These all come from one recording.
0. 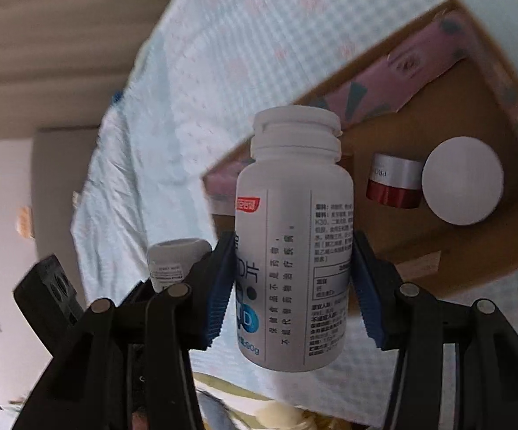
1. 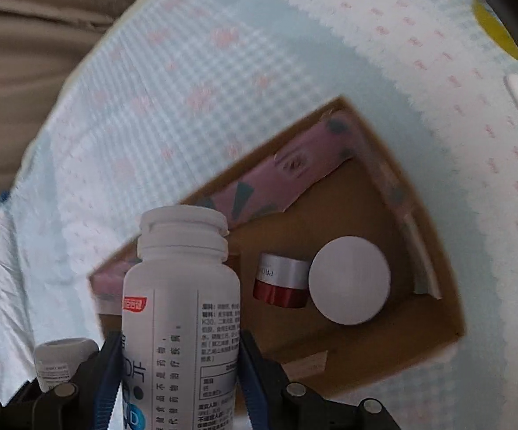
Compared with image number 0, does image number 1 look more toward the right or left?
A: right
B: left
A
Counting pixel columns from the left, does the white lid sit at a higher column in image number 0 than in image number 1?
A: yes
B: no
A
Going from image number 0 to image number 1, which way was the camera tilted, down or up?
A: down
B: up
B
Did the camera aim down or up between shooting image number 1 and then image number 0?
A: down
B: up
A
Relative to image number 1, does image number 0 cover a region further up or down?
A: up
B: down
B
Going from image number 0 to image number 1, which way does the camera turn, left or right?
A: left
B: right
B
